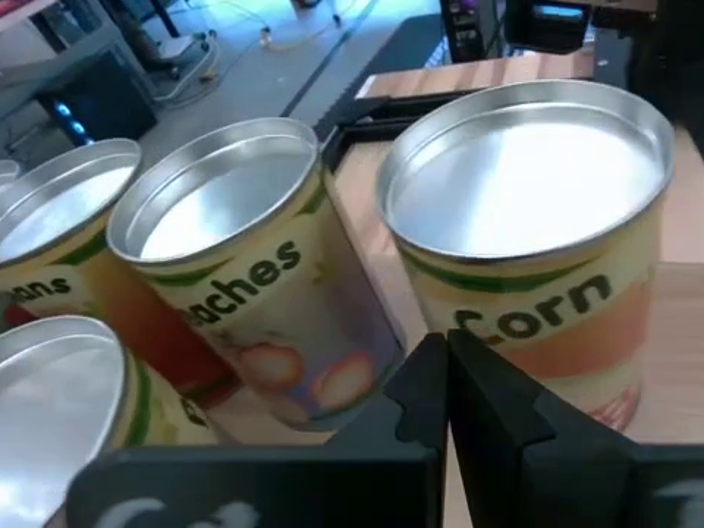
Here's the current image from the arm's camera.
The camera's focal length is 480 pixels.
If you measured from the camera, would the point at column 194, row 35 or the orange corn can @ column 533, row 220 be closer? The orange corn can @ column 533, row 220.
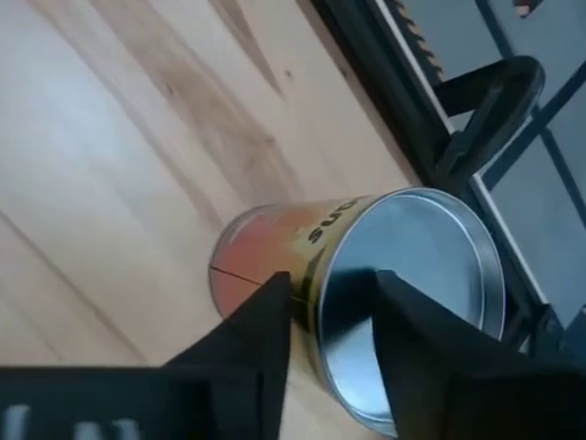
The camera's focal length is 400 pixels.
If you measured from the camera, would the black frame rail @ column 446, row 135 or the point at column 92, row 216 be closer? The point at column 92, row 216.
